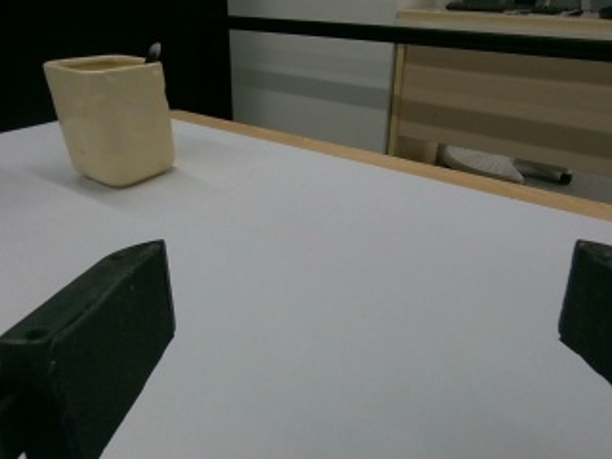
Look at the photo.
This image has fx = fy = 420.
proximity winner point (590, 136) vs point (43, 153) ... point (43, 153)
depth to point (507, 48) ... 96 cm
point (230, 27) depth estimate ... 142 cm
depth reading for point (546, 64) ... 119 cm
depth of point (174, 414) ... 19 cm
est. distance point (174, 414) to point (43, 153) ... 43 cm
